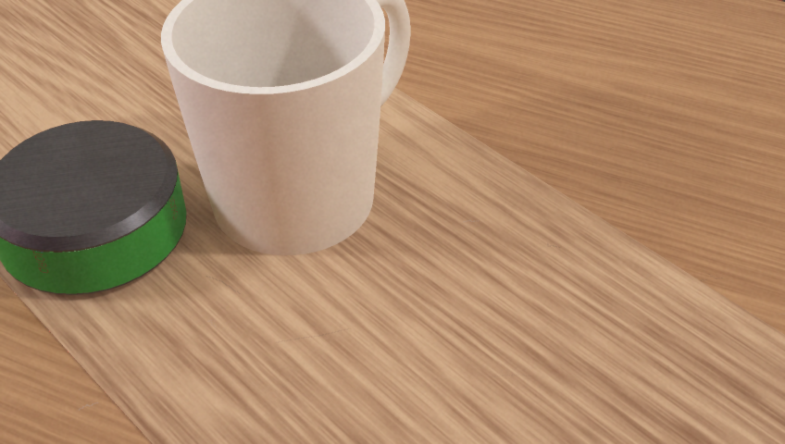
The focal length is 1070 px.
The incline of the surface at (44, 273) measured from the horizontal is 90°.
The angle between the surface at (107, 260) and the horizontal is 90°.
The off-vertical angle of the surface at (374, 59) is 3°.
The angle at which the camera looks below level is 44°.
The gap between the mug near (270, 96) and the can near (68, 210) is 0.9 cm.
